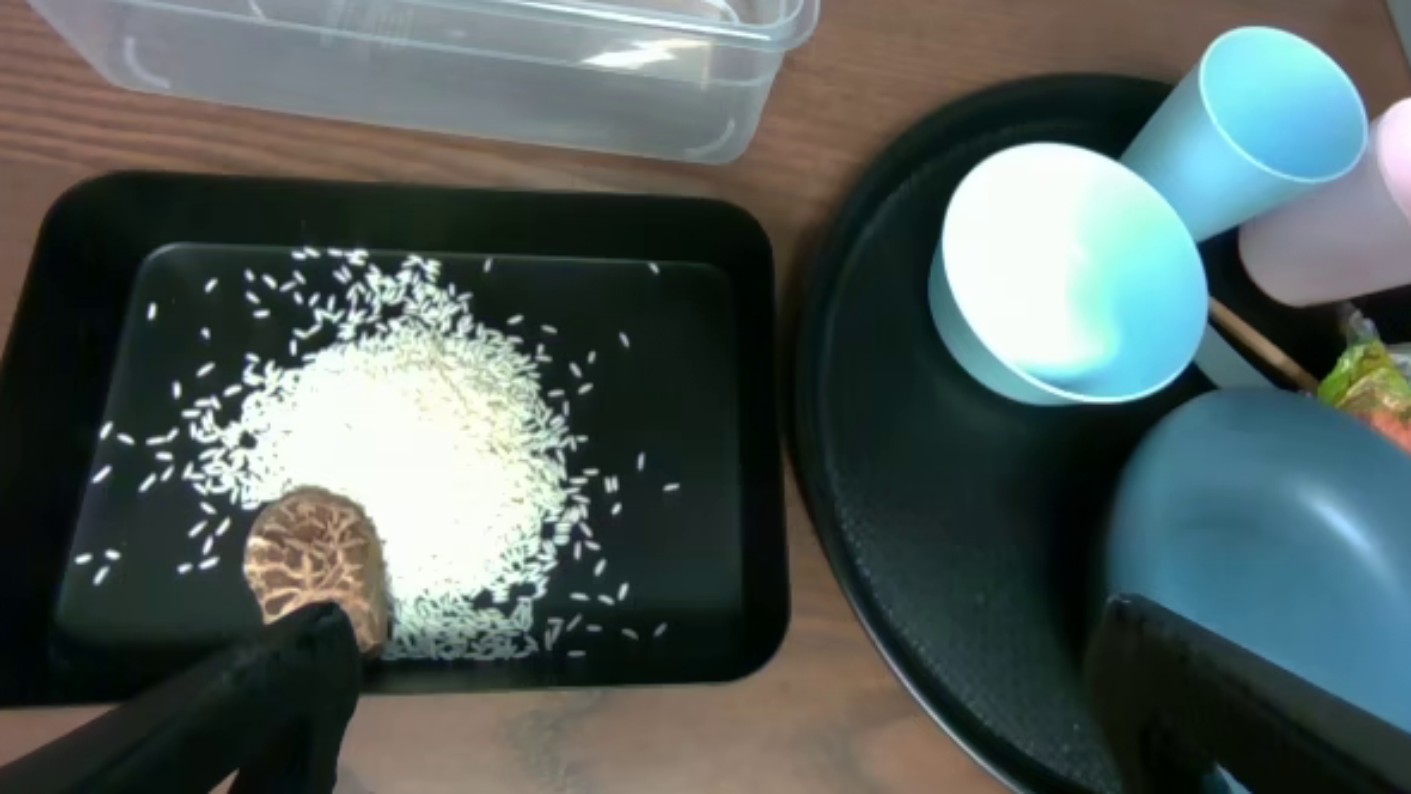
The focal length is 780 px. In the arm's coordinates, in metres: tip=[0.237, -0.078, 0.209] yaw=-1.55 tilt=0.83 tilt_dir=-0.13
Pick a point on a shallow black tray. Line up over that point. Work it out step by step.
Shallow black tray: at (63, 639)
Going straight down, the gripper lands at: (628, 648)
Error right in the picture ≈ -0.198 m
Error up in the picture ≈ 0.000 m
Picture right, in the arm's axes = (cos(yaw), sin(yaw)) = (cos(-1.55), sin(-1.55)) = (0.021, -1.000)
Picture up, in the arm's axes = (-sin(yaw), cos(yaw)) = (1.000, 0.021)
Move = error right * picture right + error up * picture up = -0.198 * (0.021, -1.000) + 0.000 * (1.000, 0.021) = (-0.004, 0.198) m
Target = tip + move = (0.237, -0.078) + (-0.004, 0.198) = (0.233, 0.120) m
Distance to move = sqrt((-0.004)^2 + 0.198^2) = 0.198 m
Lined up already (within 0.02 m)? 0.198 >= 0.02, so no
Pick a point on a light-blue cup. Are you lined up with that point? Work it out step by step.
Light-blue cup: at (1271, 101)
Going straight down, the gripper lands at: (628, 648)
Error right in the picture ≈ 0.274 m
Error up in the picture ≈ 0.233 m
Picture right, in the arm's axes = (cos(yaw), sin(yaw)) = (cos(-1.55), sin(-1.55)) = (0.021, -1.000)
Picture up, in the arm's axes = (-sin(yaw), cos(yaw)) = (1.000, 0.021)
Move = error right * picture right + error up * picture up = 0.274 * (0.021, -1.000) + 0.233 * (1.000, 0.021) = (0.239, -0.269) m
Target = tip + move = (0.237, -0.078) + (0.239, -0.269) = (0.476, -0.347) m
Distance to move = sqrt(0.239^2 + (-0.269)^2) = 0.360 m
Lined up (within 0.02 m)? 0.360 >= 0.02, so no
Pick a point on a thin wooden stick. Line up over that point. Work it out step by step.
Thin wooden stick: at (1228, 319)
Going straight down, the gripper lands at: (628, 648)
Error right in the picture ≈ 0.282 m
Error up in the picture ≈ 0.152 m
Picture right, in the arm's axes = (cos(yaw), sin(yaw)) = (cos(-1.55), sin(-1.55)) = (0.021, -1.000)
Picture up, in the arm's axes = (-sin(yaw), cos(yaw)) = (1.000, 0.021)
Move = error right * picture right + error up * picture up = 0.282 * (0.021, -1.000) + 0.152 * (1.000, 0.021) = (0.158, -0.279) m
Target = tip + move = (0.237, -0.078) + (0.158, -0.279) = (0.395, -0.357) m
Distance to move = sqrt(0.158^2 + (-0.279)^2) = 0.321 m
Lined up already (within 0.02 m)? 0.321 >= 0.02, so no
